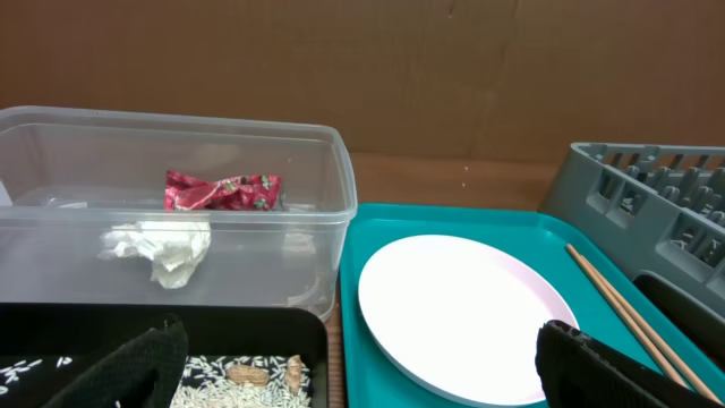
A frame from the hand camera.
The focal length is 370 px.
Seen from the wrist camera, the black tray near (49, 330) is offset from the fingertips by 20.5 cm to the left.
Seen from the wrist camera, the round plate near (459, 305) is offset from the fingertips by 8.7 cm to the right.
Depth-wise, along the approach, the round plate lies in front of the fingers by 18.8 cm.
